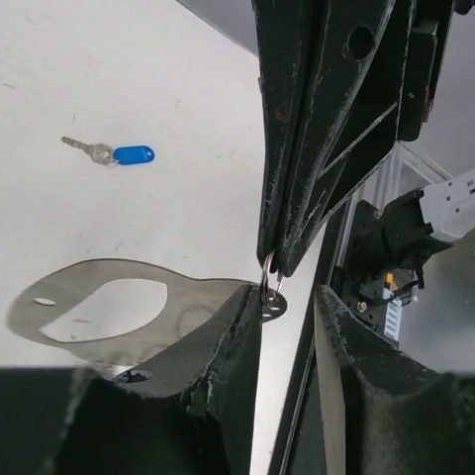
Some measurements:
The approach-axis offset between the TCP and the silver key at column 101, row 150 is 30cm.
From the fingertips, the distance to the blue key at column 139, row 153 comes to 41cm.
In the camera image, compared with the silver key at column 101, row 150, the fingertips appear lower.
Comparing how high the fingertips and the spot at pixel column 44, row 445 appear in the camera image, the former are higher.
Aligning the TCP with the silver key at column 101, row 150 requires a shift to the left.
